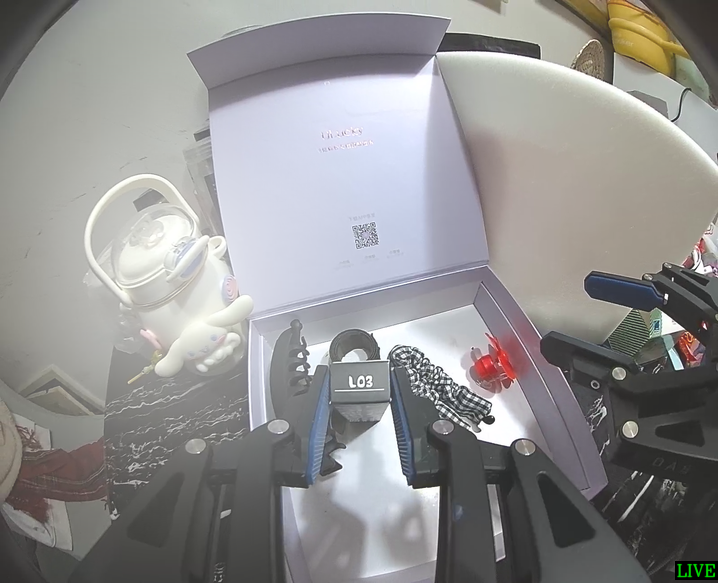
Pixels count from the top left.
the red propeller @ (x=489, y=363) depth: 0.210 m.
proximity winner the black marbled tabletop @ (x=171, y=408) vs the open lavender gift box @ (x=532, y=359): The open lavender gift box.
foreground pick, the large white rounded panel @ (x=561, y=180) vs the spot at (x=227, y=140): The large white rounded panel @ (x=561, y=180).
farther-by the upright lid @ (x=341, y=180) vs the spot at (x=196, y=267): 0.039 m.
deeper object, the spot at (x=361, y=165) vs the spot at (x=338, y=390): The spot at (x=361, y=165).
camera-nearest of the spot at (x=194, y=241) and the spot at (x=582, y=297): The spot at (x=194, y=241).
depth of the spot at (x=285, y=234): 0.208 m.
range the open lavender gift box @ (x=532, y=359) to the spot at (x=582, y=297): 0.081 m.
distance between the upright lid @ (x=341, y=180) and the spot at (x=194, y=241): 0.121 m.
